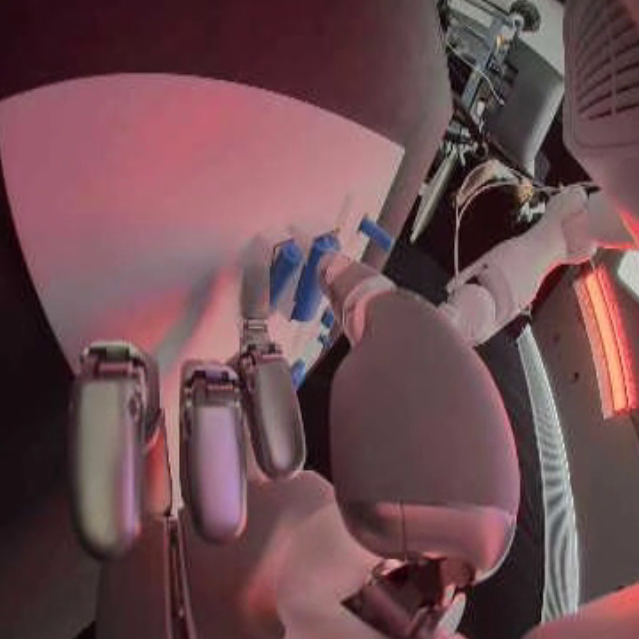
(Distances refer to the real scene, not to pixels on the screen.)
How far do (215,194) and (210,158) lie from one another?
0.01m

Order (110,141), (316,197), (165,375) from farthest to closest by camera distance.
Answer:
(316,197)
(165,375)
(110,141)

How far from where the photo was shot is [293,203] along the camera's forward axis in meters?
0.15

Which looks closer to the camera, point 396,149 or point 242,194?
point 242,194

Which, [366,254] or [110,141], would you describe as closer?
[110,141]

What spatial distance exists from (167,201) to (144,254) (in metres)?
0.02

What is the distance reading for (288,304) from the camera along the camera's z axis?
19.1 cm

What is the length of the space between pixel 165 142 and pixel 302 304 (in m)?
0.14

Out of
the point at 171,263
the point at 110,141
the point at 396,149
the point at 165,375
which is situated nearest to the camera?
the point at 110,141

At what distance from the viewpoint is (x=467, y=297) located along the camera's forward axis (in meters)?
0.38

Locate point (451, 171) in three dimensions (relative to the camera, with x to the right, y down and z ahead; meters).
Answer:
(0.987, -0.881, 1.524)

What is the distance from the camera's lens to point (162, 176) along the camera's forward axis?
0.217 feet

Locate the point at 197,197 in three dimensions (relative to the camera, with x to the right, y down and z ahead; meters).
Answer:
(-0.048, -0.040, 0.085)

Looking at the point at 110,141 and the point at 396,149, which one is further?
the point at 396,149

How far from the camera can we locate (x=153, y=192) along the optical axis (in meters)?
0.07

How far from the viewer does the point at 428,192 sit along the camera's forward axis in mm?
1647

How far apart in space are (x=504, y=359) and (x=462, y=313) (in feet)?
8.06

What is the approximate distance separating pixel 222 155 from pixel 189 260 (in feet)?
0.13

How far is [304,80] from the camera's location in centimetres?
9.8

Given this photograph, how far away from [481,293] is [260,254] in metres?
0.39

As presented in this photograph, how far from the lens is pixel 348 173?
193 mm

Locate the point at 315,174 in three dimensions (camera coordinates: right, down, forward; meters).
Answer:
(-0.002, -0.077, 0.151)

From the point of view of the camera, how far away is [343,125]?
147 mm
